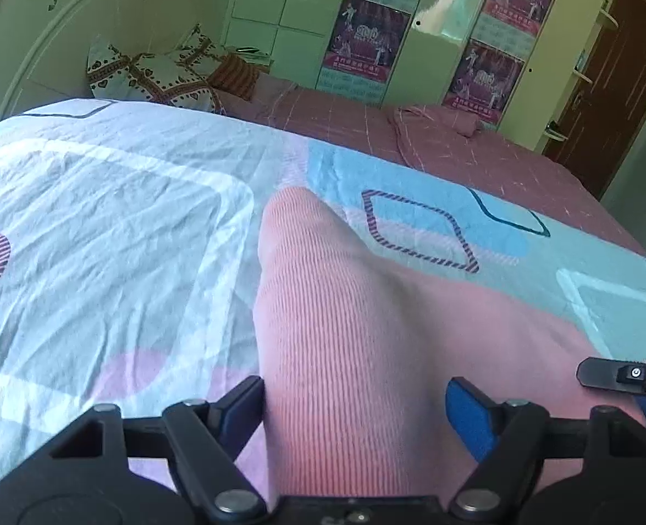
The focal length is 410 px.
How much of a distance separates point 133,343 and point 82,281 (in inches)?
2.22

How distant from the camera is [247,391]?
0.125 metres

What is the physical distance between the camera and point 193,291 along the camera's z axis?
9.43 inches

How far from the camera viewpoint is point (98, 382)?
16.7cm

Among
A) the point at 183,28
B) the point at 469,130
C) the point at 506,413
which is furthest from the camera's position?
the point at 469,130

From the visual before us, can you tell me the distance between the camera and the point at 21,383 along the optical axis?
14.8cm

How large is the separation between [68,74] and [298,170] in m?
0.714

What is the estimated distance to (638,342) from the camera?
13.81 inches

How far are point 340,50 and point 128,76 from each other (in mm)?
1568

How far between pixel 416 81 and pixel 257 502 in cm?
246.9

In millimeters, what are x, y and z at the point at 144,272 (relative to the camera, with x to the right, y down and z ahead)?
(-110, 5, 236)

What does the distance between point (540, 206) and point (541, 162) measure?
66.4 cm

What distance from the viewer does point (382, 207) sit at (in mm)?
401

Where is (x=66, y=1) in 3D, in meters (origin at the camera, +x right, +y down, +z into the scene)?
(-0.540, -0.541, 0.588)

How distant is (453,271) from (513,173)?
1.297 metres

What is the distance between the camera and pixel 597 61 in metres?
2.369

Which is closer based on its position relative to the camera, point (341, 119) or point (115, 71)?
point (115, 71)

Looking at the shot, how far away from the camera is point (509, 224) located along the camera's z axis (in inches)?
18.59

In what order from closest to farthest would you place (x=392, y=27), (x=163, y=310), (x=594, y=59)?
(x=163, y=310), (x=392, y=27), (x=594, y=59)

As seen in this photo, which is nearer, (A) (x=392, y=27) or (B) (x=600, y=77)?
(A) (x=392, y=27)

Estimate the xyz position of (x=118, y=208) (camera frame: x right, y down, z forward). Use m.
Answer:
(-0.151, -0.041, 0.275)

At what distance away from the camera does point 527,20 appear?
1896 millimetres

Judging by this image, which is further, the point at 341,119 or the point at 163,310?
the point at 341,119
